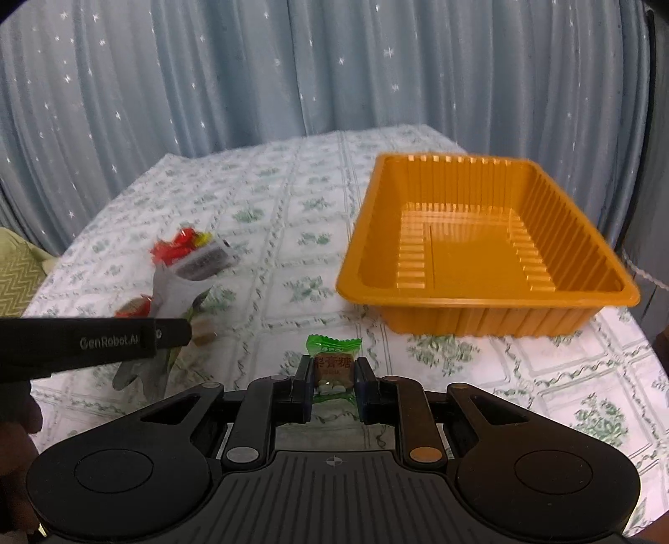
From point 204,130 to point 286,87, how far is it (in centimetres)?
27.8

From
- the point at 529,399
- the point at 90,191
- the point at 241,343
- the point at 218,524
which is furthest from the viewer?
the point at 90,191

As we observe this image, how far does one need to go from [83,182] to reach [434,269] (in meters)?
1.19

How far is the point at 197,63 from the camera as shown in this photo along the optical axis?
640mm

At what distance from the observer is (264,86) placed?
2.229 feet

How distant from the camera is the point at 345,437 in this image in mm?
180

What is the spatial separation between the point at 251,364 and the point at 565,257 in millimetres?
292

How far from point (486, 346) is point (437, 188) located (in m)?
0.23

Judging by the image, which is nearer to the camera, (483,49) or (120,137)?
(483,49)

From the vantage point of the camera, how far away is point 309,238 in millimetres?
360

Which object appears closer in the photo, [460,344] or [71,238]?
[460,344]

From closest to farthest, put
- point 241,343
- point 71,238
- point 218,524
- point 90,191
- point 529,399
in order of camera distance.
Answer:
1. point 218,524
2. point 529,399
3. point 241,343
4. point 90,191
5. point 71,238

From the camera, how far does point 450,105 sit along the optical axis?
774mm

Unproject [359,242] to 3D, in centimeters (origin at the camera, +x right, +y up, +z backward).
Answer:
(1.9, 3.4, -22.5)

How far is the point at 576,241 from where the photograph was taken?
21.4 cm

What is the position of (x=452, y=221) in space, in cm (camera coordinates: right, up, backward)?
(14.1, 8.1, -34.8)

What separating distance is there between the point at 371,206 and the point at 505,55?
82.4 centimetres

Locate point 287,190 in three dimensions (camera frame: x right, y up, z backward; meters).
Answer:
(-0.073, 0.156, -0.471)

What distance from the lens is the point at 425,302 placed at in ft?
0.58

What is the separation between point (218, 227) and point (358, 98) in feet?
2.00

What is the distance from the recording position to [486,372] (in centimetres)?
19.4

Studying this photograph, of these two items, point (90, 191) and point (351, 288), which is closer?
point (351, 288)

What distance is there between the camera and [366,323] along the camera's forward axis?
24.8 cm
